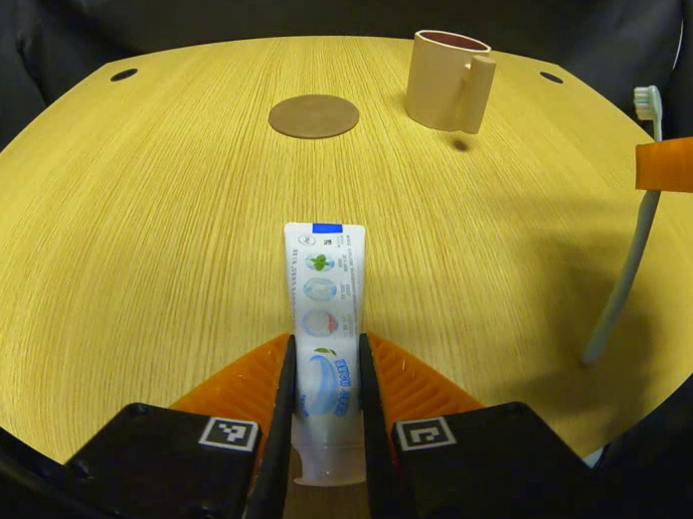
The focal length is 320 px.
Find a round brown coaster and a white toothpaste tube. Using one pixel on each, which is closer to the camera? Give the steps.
Round brown coaster: at (312, 115), depth ~ 30.0 cm
White toothpaste tube: at (324, 295), depth ~ 13.8 cm
Compare the depths: 13.8 < 30.0
Answer: white toothpaste tube
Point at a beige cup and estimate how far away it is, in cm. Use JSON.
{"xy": [446, 85], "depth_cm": 24.9}
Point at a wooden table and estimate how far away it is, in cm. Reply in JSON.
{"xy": [98, 246], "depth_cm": 19.0}
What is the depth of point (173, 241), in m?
0.20
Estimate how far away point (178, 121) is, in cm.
30.1
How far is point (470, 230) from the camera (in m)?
0.21
